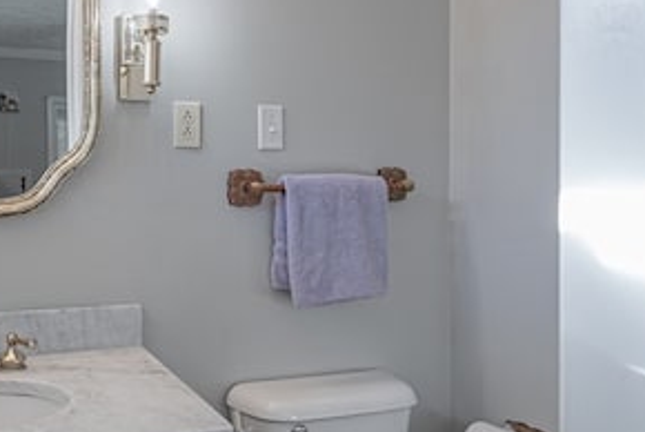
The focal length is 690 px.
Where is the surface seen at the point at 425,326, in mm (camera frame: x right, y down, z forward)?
(263, 297, 2007)

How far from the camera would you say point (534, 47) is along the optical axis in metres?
1.75

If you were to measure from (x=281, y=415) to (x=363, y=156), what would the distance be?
2.33 ft

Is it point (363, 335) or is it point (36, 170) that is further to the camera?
point (363, 335)

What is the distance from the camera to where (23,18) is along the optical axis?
1.42 metres

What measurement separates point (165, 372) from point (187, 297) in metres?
0.30

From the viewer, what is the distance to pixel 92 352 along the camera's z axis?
4.87ft

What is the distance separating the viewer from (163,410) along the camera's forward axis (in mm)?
1167

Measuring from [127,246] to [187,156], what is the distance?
0.85ft

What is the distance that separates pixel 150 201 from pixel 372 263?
0.59 m

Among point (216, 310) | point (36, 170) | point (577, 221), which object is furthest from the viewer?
point (216, 310)

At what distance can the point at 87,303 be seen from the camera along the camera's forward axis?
1.52 meters

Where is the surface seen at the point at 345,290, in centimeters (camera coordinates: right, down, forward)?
(4, 18, 177)

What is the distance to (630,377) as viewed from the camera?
467mm

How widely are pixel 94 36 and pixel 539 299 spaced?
47.3 inches

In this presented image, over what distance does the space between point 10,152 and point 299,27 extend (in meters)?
0.80

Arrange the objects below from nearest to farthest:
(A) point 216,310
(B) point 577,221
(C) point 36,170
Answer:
(B) point 577,221, (C) point 36,170, (A) point 216,310

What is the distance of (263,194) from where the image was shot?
1.72m

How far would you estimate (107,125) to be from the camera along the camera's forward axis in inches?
60.0

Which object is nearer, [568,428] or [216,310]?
[568,428]

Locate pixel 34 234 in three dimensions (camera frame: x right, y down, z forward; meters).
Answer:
(-0.64, 0.04, 1.45)

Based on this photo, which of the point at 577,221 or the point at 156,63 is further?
the point at 156,63

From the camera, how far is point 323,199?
5.72 feet
